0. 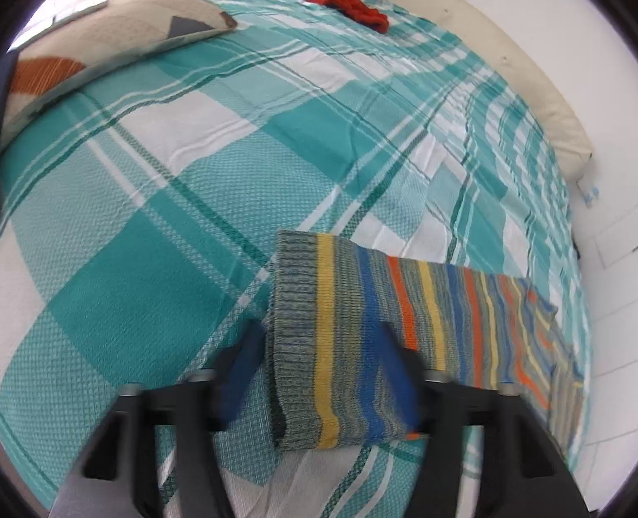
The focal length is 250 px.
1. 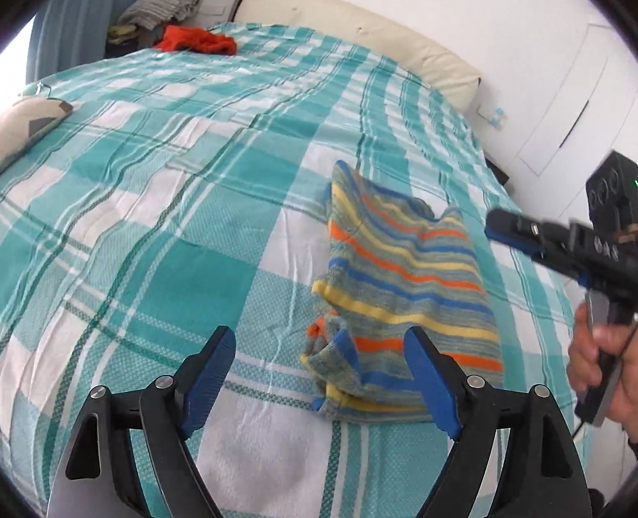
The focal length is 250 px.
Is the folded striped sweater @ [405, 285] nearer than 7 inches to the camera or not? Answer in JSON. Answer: {"estimate": false}
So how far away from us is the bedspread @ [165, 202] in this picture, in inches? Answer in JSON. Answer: {"estimate_in": 7.5}
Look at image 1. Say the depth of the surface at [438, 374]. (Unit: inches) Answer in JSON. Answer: {"estimate_in": 2.9}
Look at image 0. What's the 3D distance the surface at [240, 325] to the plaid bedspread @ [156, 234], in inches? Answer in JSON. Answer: {"estimate_in": 2.2}
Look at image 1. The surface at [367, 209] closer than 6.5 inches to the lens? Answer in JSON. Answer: {"estimate": false}
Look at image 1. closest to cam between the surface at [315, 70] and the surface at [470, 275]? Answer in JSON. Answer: {"estimate": "surface at [470, 275]"}
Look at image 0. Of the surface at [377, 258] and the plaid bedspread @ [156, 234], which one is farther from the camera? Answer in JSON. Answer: {"estimate": "surface at [377, 258]"}
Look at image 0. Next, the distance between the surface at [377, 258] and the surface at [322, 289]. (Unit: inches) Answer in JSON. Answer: {"estimate_in": 1.7}
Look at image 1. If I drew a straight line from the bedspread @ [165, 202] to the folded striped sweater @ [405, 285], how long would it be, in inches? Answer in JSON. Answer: {"estimate_in": 8.9}
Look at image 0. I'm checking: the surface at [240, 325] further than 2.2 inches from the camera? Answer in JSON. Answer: {"estimate": true}
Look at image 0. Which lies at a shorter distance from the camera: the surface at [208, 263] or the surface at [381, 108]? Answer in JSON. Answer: {"estimate": "surface at [208, 263]"}
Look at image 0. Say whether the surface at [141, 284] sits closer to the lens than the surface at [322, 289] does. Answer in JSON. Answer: {"estimate": true}
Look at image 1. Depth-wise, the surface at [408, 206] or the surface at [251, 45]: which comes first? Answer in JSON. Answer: {"estimate": "surface at [408, 206]"}
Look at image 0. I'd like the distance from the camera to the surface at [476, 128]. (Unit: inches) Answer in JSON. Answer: {"estimate_in": 18.7}
